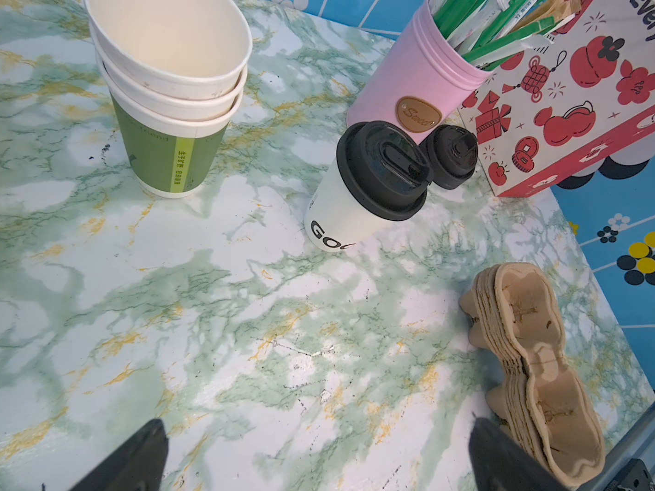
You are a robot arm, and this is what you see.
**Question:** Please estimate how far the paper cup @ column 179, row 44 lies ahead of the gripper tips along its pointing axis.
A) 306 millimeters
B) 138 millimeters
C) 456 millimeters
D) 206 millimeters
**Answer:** D

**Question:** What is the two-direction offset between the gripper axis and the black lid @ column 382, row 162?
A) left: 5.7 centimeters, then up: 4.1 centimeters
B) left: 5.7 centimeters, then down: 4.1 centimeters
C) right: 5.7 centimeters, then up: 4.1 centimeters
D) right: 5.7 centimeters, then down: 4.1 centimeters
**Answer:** C

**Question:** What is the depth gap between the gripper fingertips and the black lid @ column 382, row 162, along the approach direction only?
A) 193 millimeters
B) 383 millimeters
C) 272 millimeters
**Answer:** A

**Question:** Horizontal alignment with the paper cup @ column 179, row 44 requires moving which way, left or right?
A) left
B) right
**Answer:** A

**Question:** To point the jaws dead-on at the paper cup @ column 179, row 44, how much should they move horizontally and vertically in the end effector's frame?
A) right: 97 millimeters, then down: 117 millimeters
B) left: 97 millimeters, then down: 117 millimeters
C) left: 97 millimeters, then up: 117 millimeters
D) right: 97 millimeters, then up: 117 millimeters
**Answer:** C

